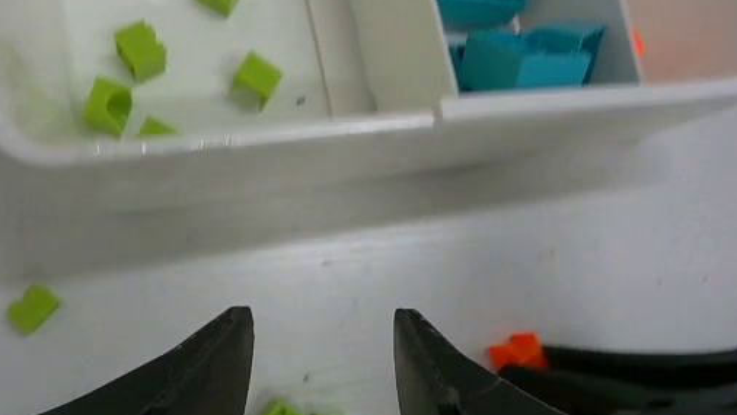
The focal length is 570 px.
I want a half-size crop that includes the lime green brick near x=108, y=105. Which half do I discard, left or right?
right
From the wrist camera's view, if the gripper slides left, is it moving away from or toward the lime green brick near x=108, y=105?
toward
